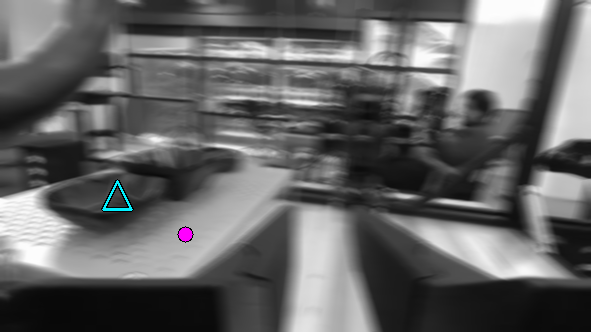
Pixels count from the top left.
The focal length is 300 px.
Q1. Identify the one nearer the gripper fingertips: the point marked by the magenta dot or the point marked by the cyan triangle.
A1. the point marked by the magenta dot

